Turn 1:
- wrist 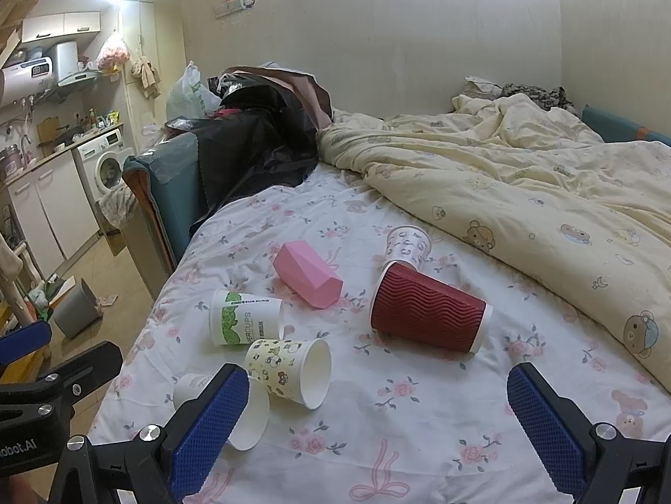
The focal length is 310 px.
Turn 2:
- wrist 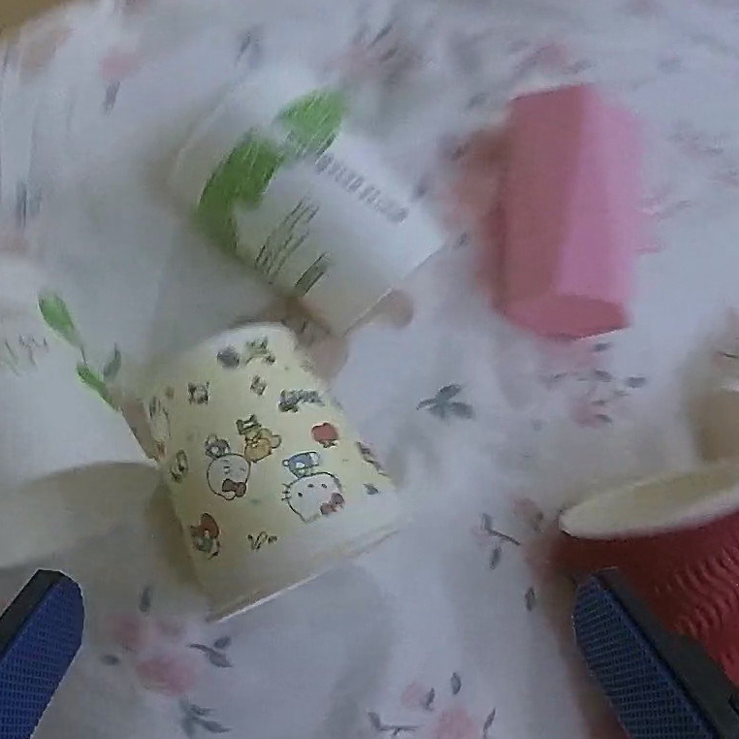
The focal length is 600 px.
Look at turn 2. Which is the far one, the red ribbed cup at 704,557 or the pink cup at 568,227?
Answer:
pink cup
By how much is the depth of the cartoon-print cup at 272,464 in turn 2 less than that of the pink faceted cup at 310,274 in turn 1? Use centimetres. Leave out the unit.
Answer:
26.0
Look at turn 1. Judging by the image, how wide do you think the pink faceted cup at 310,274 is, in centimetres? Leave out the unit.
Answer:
6.0
